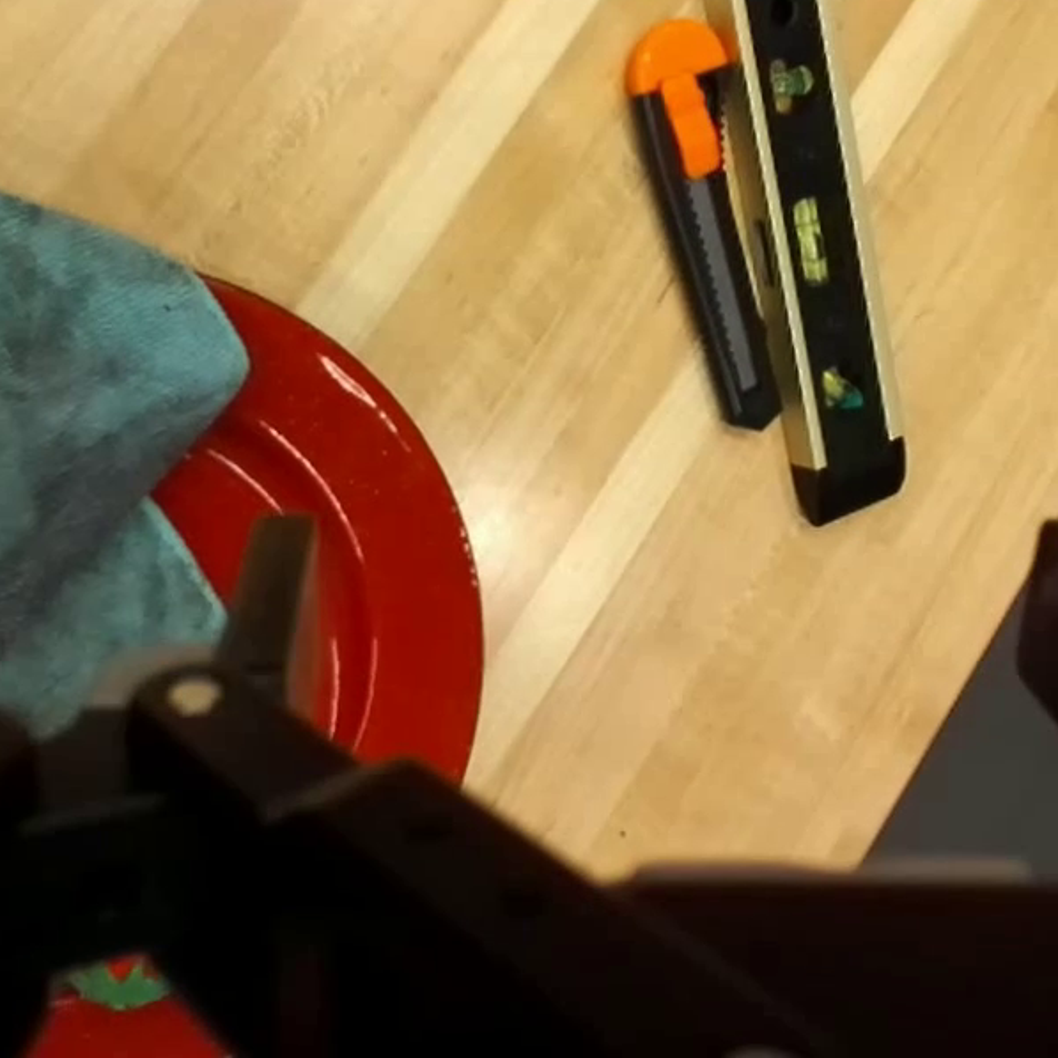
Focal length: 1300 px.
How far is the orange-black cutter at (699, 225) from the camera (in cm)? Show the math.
Physical size: about 14.2 cm
Opposite edges: (670, 22), (729, 422)
Size in pixels = sqrt((729 - 670)^2 + (422 - 22)^2) = 404 px
Distance from the camera = focal length * physical size / size in pixels = 1300 * 14.2 / 404 = 45.7 cm
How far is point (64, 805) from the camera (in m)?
0.108
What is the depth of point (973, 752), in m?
1.853
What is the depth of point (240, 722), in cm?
11.0
